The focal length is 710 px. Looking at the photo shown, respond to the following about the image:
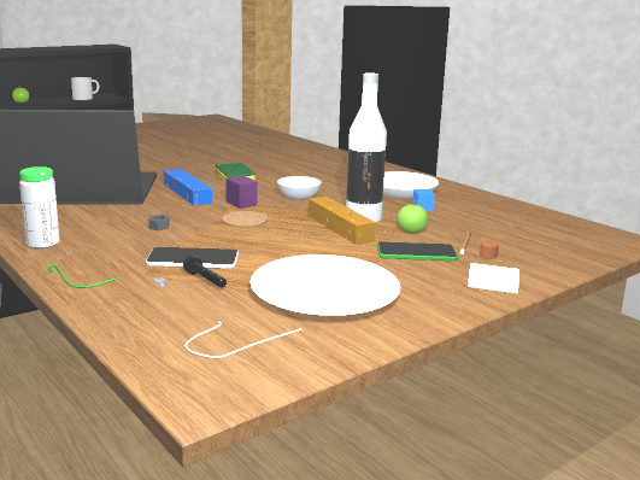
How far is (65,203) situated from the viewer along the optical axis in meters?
1.53

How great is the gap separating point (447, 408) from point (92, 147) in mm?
1526

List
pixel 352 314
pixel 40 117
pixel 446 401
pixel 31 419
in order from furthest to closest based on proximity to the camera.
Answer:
1. pixel 446 401
2. pixel 31 419
3. pixel 40 117
4. pixel 352 314

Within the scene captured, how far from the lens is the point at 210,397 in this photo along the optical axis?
0.85m

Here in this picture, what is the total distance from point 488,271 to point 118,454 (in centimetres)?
140.7

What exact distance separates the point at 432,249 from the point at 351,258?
0.570 feet

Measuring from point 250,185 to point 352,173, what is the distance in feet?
0.77

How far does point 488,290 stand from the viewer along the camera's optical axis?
1.18m

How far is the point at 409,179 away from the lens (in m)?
1.73

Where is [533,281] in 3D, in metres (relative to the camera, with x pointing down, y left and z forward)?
(0.069, -0.357, 1.224)

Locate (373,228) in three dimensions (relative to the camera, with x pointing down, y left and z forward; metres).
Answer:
(-0.022, -0.101, 1.367)

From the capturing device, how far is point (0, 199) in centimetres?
151.7

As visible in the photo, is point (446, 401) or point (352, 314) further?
point (446, 401)

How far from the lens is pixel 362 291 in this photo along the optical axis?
3.772ft

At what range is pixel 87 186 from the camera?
151.4 centimetres

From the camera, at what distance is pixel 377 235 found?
1.41 metres

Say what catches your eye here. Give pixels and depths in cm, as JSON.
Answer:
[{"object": "sponge", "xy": [233, 170], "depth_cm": 174.2}, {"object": "bowl", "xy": [299, 182], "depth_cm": 167.1}, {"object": "phone", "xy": [417, 251], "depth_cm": 131.4}]

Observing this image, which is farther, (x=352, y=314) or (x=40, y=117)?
(x=40, y=117)
